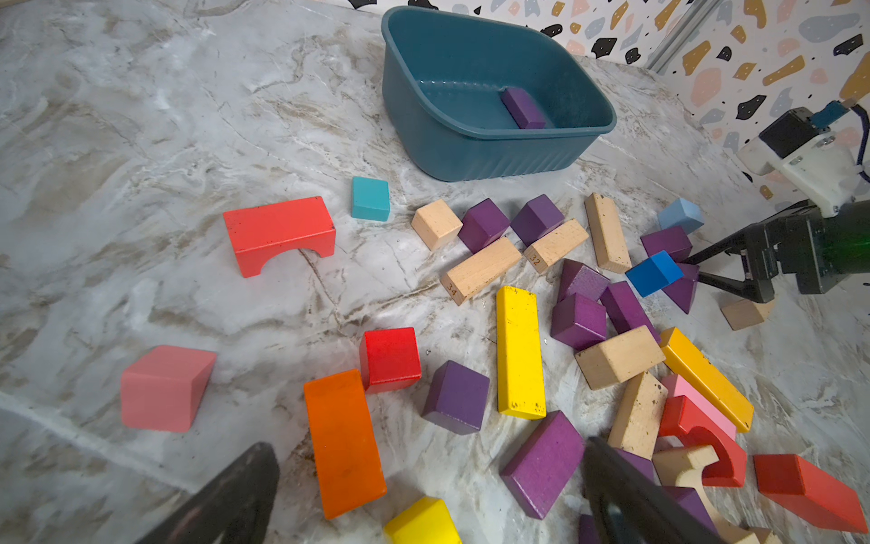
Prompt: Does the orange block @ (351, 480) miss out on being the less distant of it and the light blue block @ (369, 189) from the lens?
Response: no

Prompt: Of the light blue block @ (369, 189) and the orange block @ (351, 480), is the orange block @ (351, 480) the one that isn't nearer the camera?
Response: no

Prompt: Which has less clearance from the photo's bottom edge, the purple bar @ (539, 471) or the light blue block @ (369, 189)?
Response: the purple bar

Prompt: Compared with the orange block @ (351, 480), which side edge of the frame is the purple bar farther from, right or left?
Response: left

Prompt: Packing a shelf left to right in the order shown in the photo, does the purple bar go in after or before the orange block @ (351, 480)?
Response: after

